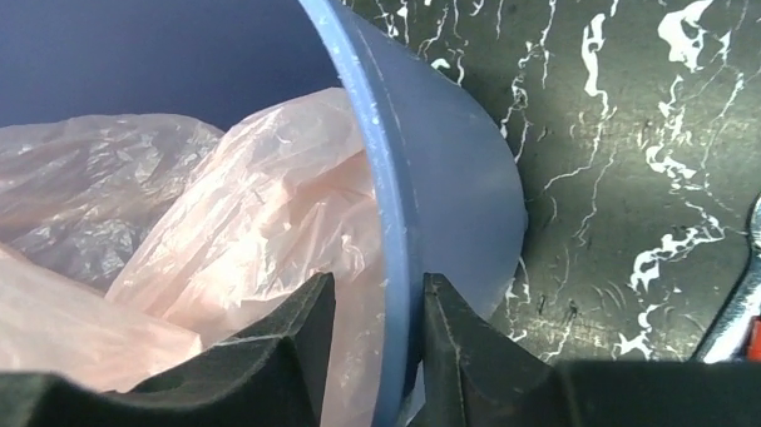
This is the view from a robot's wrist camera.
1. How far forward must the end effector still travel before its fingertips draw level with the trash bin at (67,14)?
12.1 centimeters.
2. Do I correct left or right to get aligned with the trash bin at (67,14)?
The trash bin at (67,14)? left.
